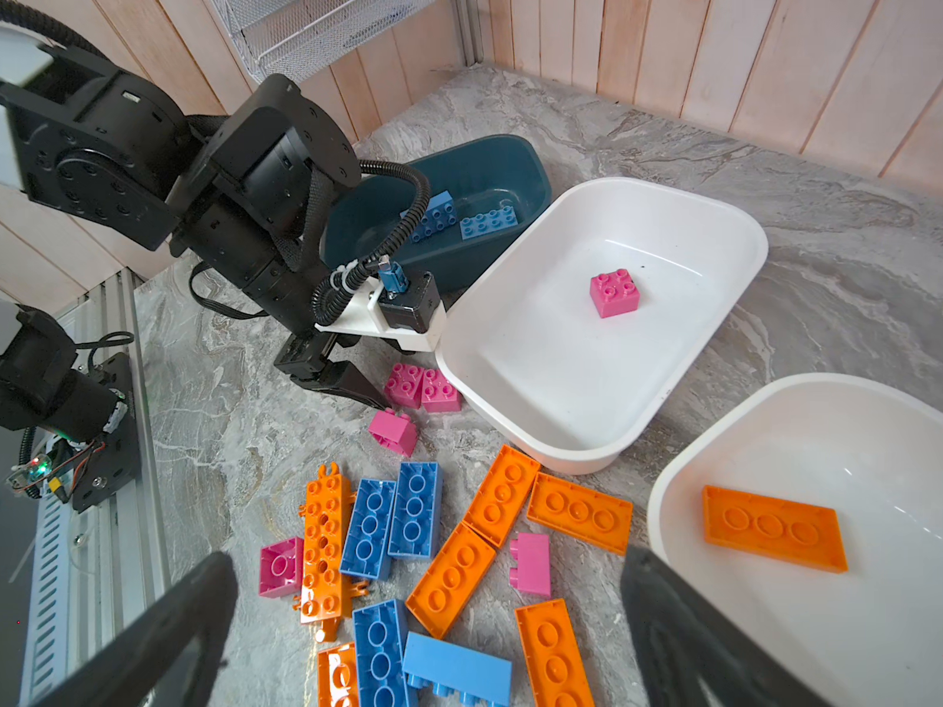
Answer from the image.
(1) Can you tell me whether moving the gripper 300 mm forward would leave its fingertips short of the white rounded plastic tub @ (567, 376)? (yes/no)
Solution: No.
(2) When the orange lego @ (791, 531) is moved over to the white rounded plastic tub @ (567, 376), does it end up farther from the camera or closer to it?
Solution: Farther.
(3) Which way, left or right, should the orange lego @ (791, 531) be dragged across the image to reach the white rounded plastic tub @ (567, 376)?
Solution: Left.
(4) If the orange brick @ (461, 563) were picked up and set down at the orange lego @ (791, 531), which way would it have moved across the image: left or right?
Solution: Right.
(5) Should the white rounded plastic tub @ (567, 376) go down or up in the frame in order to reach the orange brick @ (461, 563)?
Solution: Down.
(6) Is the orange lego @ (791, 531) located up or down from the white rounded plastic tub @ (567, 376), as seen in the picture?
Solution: Down.
